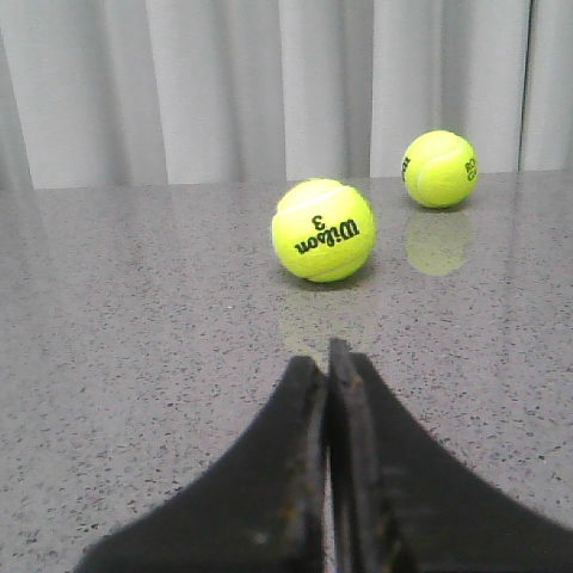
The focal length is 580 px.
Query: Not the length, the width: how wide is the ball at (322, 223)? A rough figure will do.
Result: 7 centimetres
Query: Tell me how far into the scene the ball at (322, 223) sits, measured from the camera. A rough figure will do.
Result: 37 centimetres
